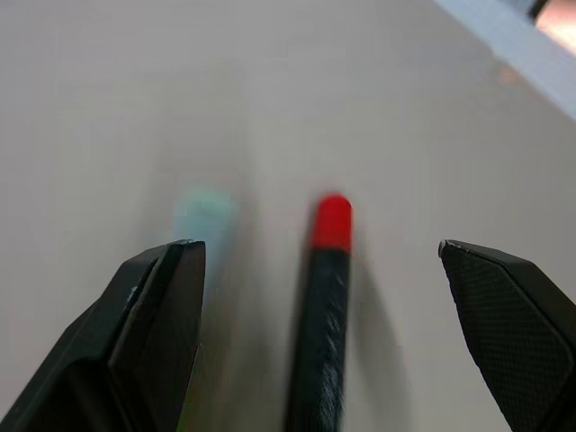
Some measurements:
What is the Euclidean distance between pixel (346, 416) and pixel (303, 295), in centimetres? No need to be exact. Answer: about 4 cm
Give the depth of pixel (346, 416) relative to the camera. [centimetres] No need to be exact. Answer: about 12 cm
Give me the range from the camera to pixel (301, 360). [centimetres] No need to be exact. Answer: about 12 cm
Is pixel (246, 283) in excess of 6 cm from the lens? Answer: yes
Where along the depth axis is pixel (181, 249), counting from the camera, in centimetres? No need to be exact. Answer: about 8 cm
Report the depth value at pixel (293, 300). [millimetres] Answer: about 137 mm
